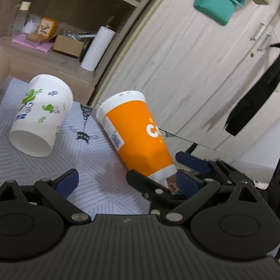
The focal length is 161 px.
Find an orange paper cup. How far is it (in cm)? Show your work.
Position in the image: (139, 131)
Endpoints: (116, 150), (159, 131)
Apparent size = sqrt((159 - 116)**2 + (150 - 131)**2) = 47 px
Real size ~ 6.8 cm
Distance from the camera = focal length * real size / apparent size = 161 * 6.8 / 47 = 23.3 cm
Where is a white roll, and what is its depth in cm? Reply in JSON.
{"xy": [97, 47], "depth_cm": 51.8}
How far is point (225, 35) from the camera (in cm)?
38.7
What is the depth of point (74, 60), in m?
0.575
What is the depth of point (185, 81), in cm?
51.6
